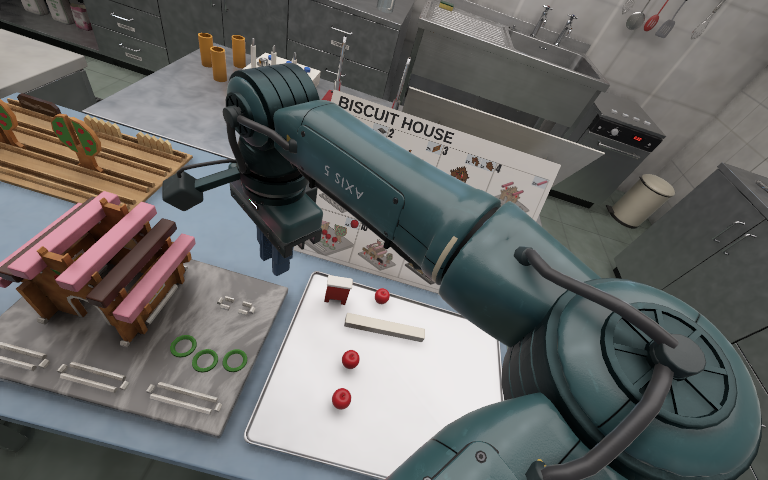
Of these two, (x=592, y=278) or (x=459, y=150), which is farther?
(x=459, y=150)

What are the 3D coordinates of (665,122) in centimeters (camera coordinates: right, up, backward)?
(221.7, 92.5, -269.1)

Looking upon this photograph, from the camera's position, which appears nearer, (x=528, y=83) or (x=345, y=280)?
(x=345, y=280)

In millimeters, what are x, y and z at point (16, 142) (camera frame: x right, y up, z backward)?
(-690, 183, -642)

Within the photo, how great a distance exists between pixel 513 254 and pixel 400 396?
41.9cm

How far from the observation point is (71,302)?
446 millimetres

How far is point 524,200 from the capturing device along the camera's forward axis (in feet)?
2.053

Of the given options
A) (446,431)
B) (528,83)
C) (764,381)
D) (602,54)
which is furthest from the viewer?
(602,54)

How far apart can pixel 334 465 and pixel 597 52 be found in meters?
3.041

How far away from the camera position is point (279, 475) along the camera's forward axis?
0.426 meters

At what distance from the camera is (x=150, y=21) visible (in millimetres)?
2140

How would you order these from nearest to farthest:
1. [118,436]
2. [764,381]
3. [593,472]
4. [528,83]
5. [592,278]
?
[593,472] < [592,278] < [118,436] < [764,381] < [528,83]

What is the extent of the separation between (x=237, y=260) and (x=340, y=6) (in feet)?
6.067

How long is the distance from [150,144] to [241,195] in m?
0.516

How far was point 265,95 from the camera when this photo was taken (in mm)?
253

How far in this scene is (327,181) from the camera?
24.9cm

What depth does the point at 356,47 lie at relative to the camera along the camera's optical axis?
204.0 centimetres

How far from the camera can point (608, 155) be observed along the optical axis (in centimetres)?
237.7

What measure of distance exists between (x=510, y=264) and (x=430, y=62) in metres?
2.245

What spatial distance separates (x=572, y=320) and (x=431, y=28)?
223.4cm

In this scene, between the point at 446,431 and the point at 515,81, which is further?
the point at 515,81

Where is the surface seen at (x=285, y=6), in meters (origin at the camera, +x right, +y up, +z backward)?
(-0.563, 1.335, -1.954)

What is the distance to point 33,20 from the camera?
2404 millimetres
